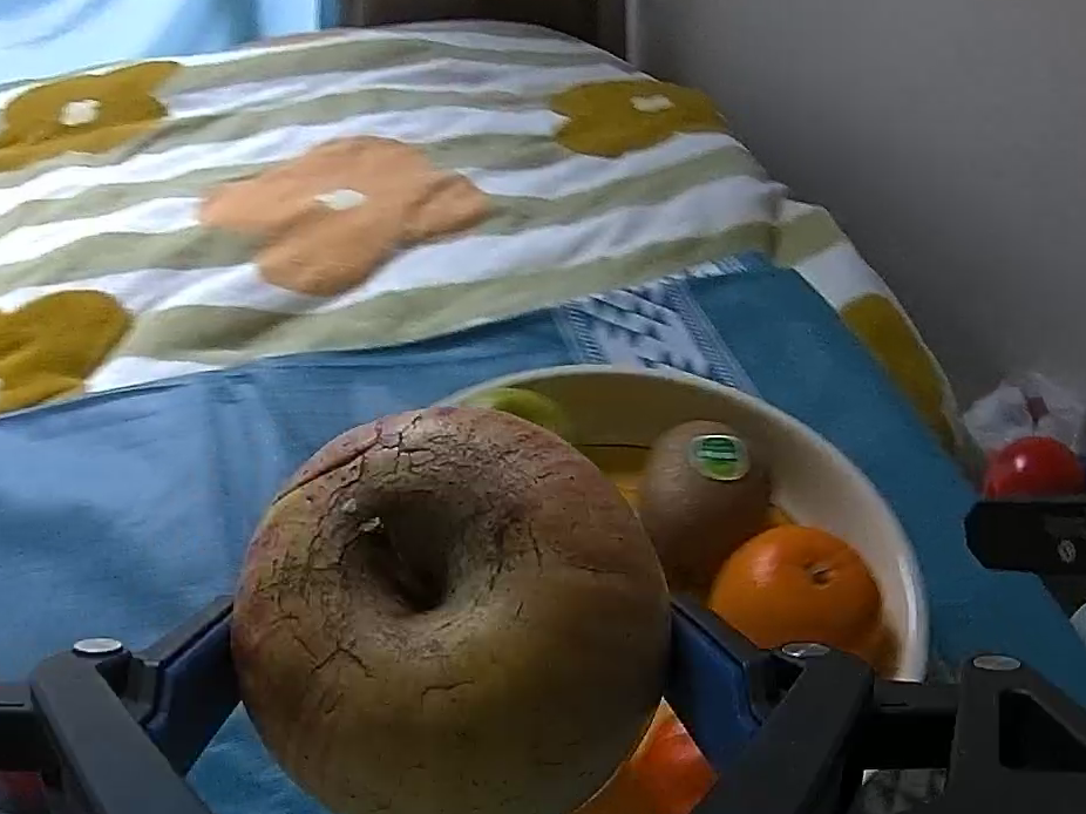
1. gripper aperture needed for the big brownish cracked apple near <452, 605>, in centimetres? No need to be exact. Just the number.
6
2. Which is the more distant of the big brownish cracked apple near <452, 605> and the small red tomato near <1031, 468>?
small red tomato
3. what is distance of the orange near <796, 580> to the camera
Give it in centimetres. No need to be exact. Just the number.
25
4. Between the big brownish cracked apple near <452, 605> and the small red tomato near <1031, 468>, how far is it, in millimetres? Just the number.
162
